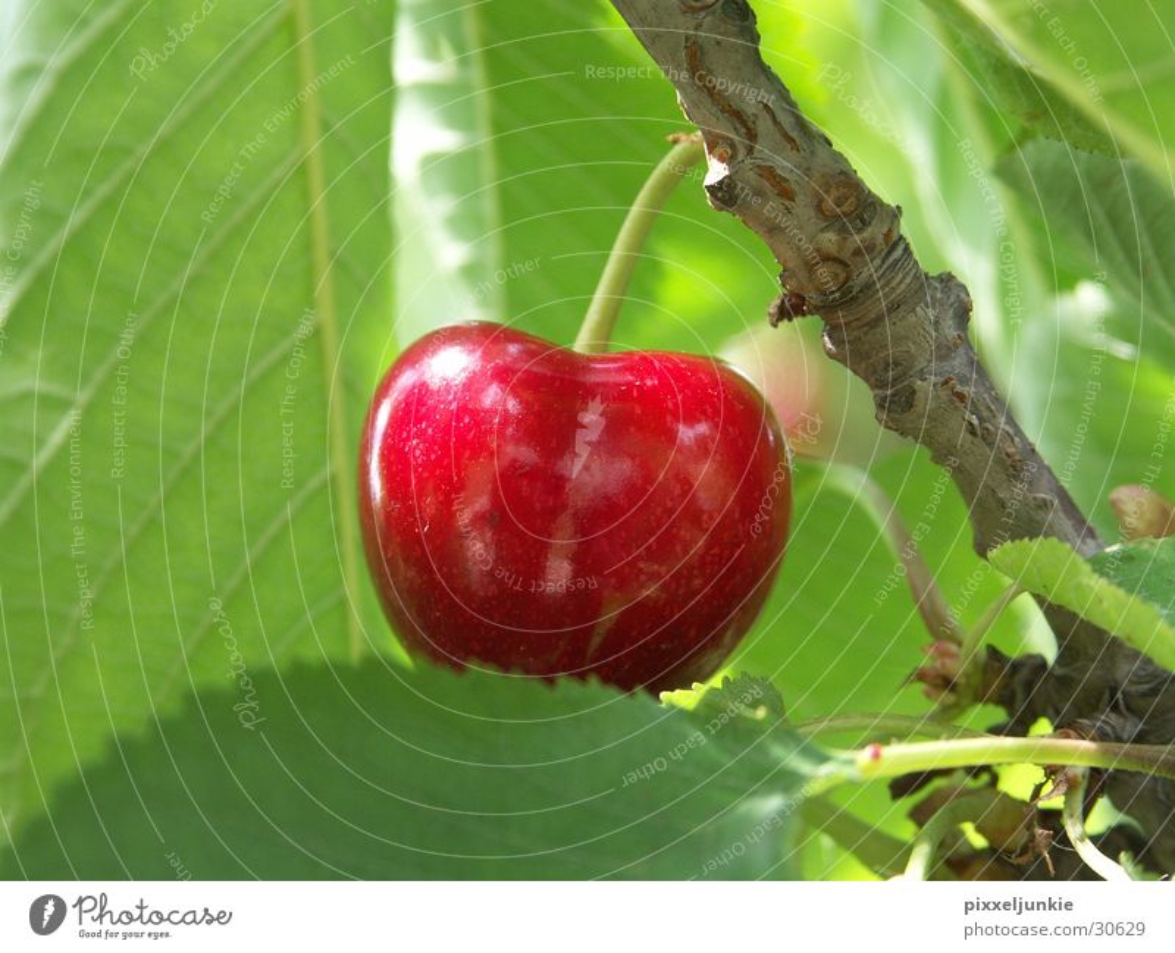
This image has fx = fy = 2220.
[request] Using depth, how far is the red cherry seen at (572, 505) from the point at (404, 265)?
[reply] Roughly 4.6 centimetres
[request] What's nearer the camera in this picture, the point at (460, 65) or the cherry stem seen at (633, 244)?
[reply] The cherry stem seen at (633, 244)
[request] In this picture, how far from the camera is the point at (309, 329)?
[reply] Roughly 14.8 centimetres
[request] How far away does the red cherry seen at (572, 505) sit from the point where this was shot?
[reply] Roughly 12.0 centimetres
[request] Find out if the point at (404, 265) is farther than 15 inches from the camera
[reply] No
